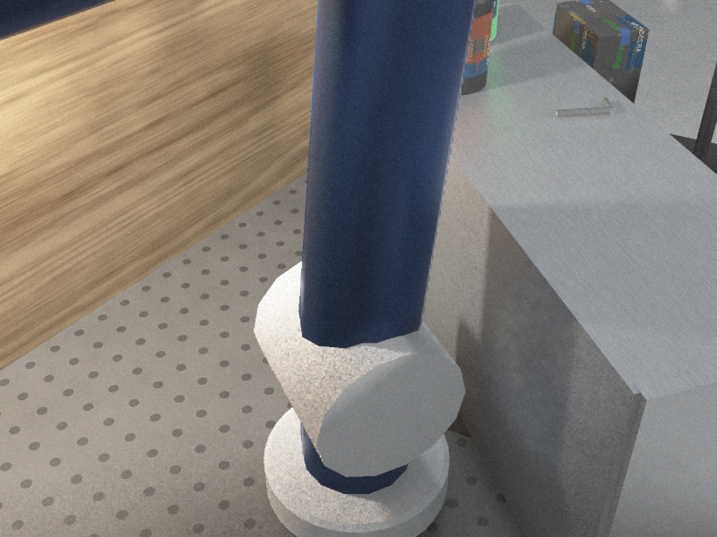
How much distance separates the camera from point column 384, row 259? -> About 52.8 cm
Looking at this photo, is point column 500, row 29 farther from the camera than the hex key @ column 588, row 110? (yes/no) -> Yes
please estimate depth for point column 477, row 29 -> About 69.9 cm
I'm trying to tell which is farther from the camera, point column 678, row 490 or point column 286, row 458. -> Point column 286, row 458
